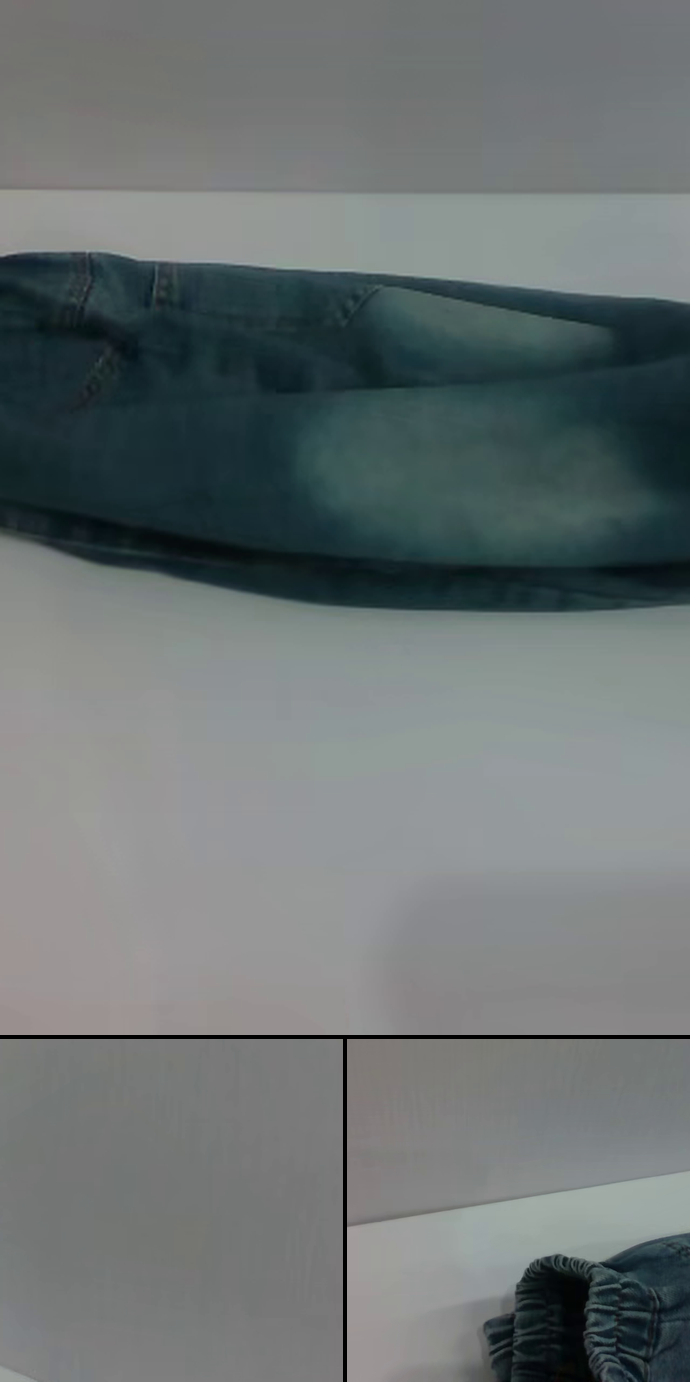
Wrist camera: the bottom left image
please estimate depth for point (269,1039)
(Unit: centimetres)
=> Estimated at 31.0 cm.
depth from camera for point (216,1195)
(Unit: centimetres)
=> Close to 34.6 cm.
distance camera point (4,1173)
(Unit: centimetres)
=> Approximately 39.7 cm.
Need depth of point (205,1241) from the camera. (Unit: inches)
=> Maybe 14.1 in.
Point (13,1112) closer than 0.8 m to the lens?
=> yep
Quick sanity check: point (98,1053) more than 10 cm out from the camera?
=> yep
